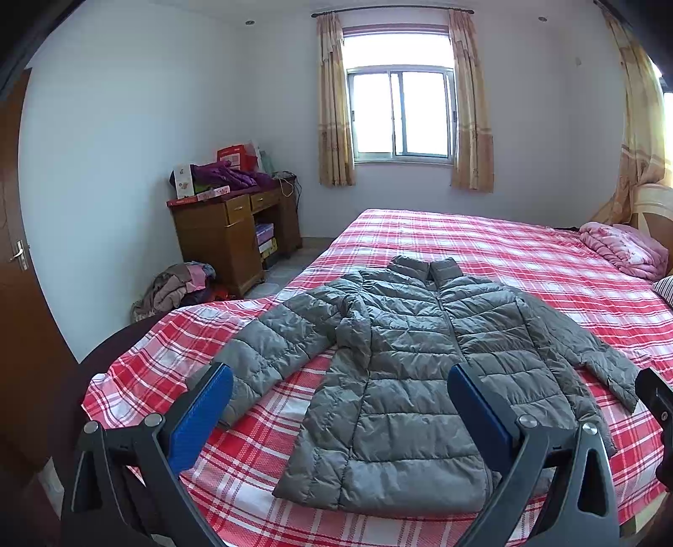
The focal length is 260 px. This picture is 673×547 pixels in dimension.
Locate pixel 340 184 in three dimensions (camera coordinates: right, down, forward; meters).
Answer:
(0.043, -0.961, 2.259)

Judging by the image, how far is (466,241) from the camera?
3.508 ft

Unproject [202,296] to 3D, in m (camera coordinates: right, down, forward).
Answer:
(-0.919, 0.046, 1.627)

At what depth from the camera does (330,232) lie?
8.529 feet

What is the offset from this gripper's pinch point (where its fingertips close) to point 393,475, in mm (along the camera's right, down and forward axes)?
(71, 195, 125)

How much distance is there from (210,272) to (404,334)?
5.386 feet

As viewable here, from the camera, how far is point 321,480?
0.254 metres

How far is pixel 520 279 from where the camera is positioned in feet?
2.424

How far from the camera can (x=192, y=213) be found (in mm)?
1609

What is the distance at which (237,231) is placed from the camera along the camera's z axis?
170.8 cm

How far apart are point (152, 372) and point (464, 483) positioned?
62.9cm

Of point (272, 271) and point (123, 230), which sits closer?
point (123, 230)

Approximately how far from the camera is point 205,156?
1835 millimetres

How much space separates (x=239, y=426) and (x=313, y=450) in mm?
147

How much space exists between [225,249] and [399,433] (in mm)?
1685

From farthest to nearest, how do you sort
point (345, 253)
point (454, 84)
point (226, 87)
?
point (226, 87) > point (454, 84) > point (345, 253)

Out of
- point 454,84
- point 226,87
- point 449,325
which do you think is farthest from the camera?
point 226,87

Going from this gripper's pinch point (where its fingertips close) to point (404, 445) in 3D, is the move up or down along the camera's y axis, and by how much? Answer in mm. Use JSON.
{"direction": "down", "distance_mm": 173}

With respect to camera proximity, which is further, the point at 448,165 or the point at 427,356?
the point at 448,165

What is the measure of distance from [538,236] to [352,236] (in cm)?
110.5

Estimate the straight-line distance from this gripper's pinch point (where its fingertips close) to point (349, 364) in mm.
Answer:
307

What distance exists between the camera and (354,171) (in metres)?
2.200

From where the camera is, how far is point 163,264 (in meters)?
1.652

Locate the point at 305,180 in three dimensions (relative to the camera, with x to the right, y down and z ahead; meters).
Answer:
(-0.305, -1.066, 2.393)

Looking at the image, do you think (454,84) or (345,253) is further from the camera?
(454,84)

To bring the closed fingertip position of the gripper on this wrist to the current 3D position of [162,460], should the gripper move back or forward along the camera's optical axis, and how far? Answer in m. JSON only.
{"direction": "back", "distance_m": 0.080}

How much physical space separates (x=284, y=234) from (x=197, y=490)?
2.268 m
